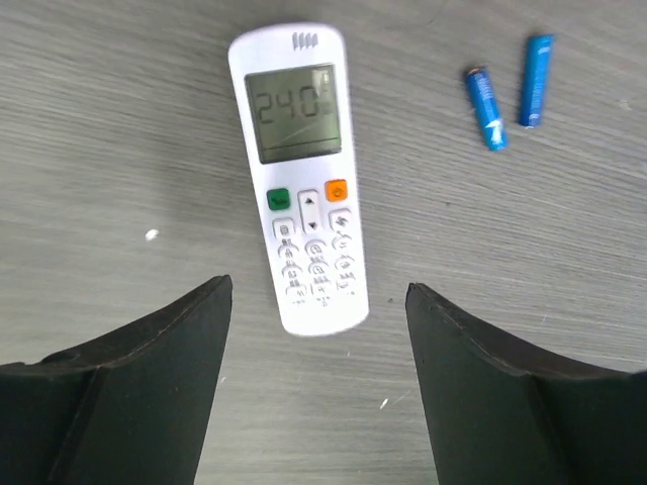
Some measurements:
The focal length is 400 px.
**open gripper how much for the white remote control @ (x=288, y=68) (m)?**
0.045 m.

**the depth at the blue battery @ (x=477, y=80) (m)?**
0.186 m.

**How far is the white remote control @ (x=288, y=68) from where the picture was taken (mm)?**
154 mm.

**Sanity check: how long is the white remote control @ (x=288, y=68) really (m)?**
0.142 m.

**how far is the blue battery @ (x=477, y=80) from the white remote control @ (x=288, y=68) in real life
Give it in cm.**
9.3 cm.

